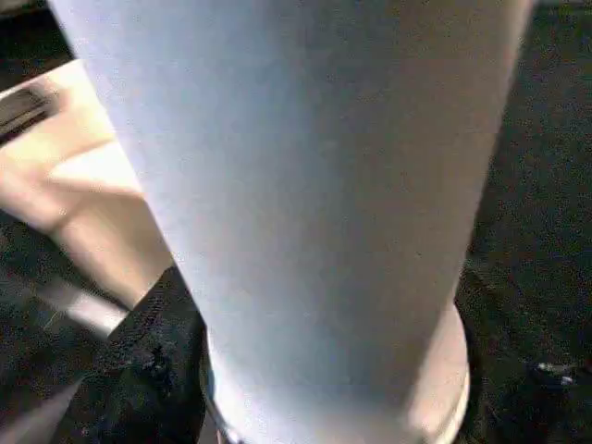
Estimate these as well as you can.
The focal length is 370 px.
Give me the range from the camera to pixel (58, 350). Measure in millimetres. 142 millimetres.
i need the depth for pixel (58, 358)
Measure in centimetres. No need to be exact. 14 centimetres.
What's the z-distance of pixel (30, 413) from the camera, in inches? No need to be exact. 5 inches.
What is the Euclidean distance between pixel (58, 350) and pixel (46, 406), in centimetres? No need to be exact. 2 centimetres.
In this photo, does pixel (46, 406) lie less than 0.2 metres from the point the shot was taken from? Yes.
